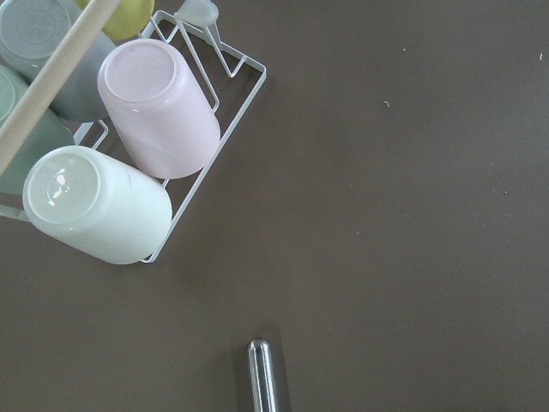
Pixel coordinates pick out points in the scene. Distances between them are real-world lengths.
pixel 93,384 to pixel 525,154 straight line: 48 cm.
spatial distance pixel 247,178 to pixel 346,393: 23 cm.
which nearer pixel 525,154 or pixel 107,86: Pixel 107,86.
